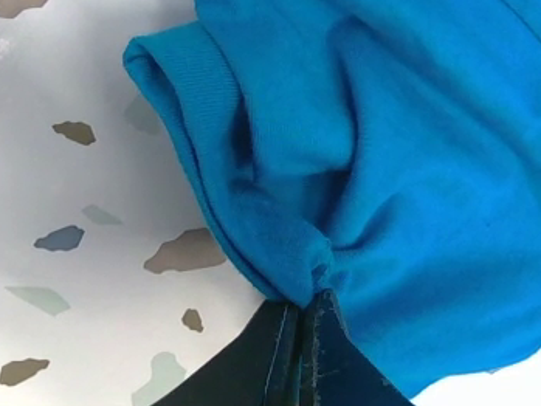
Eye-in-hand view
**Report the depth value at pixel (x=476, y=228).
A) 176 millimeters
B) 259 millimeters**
A) 176 millimeters

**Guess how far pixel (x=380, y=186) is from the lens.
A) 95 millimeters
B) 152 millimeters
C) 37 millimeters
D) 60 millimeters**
B) 152 millimeters

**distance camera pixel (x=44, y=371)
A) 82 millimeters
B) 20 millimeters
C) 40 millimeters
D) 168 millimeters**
D) 168 millimeters

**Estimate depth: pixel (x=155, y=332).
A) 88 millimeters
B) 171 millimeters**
B) 171 millimeters

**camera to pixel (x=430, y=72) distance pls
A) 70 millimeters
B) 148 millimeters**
B) 148 millimeters

